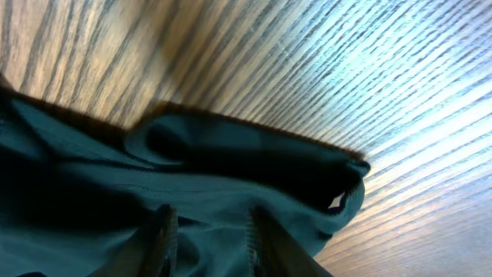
Query: Quick one: is the fabric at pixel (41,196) leftward of the tool tip? True or false?
Result: true
Query: Still short of the fabric after the jaws advance 6 centimetres straight ahead? True or false?
Result: false
